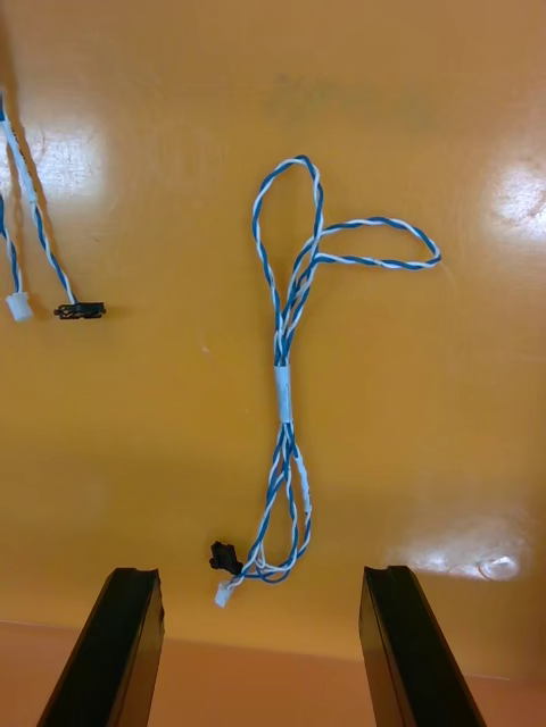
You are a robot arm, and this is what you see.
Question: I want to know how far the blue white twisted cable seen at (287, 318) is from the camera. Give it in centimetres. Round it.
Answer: It's 15 cm away.

